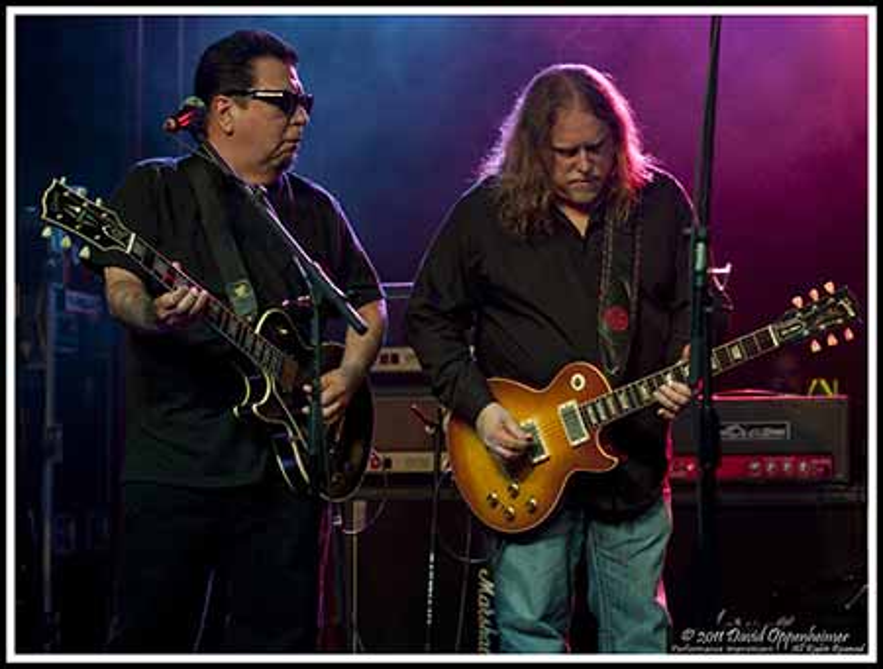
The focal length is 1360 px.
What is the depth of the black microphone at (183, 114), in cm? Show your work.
Opposite edges: (166, 118), (204, 118)
Physical size across the line of sight ≈ 9.2 cm
Size in the image = 204 - 166 = 38 px
Depth = focal length · physical size / size in the image = 1360 · 9.2 / 38 = 329.3 cm
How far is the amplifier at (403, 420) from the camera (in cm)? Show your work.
Opposite edges: (374, 418), (437, 418)
Physical size across the line of sight ≈ 22.7 cm
Size in the image = 437 - 374 = 63 px
Depth = focal length · physical size / size in the image = 1360 · 22.7 / 63 = 490.0 cm
